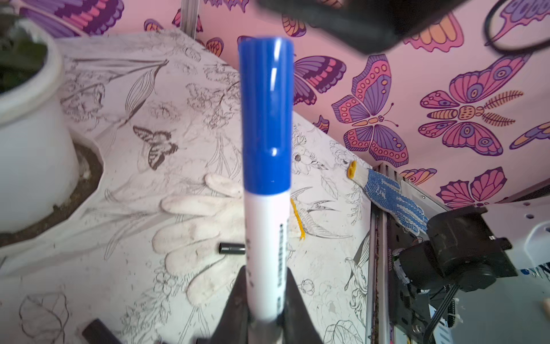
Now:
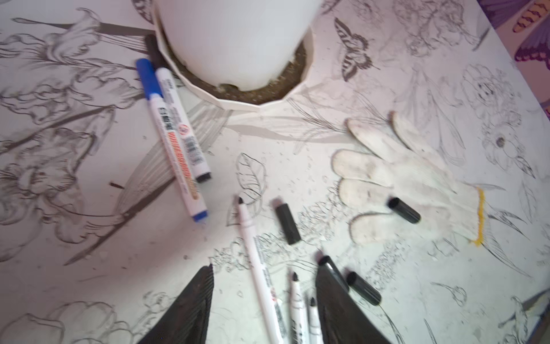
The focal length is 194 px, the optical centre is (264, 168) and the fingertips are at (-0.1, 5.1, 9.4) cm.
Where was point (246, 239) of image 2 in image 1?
out of view
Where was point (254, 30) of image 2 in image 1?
out of view
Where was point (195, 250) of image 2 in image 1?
out of view
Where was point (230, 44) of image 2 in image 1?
out of view
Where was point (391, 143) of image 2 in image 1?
[208, 200]
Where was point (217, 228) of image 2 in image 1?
out of view
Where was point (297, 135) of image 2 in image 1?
[107, 239]
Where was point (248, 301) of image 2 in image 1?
out of view
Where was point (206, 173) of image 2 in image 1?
out of view
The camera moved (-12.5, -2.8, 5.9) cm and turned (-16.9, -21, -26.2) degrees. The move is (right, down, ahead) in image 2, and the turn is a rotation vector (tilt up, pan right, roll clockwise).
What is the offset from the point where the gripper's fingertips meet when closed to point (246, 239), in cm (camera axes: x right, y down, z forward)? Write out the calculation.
In image 1: out of view, so can't triangulate
Estimated depth: about 16.7 cm
Right of the camera: about -1.6 cm
Down from the camera: about 5.7 cm
From the fingertips = (right, down, depth) - fingertips = (-1.6, 5.7, 16.7) - (-0.1, 5.1, 9.4) = (-1.5, 0.6, 7.3) cm
Would closing now pinch that exact spot? no
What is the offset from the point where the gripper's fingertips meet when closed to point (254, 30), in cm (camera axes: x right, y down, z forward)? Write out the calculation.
In image 1: out of view, so can't triangulate
Estimated depth: about 12.8 cm
Right of the camera: about -0.6 cm
Down from the camera: about -8.5 cm
From the fingertips = (right, down, depth) - fingertips = (-0.6, -8.5, 12.8) - (-0.1, 5.1, 9.4) = (-0.5, -13.6, 3.4) cm
Would closing now pinch that exact spot? no
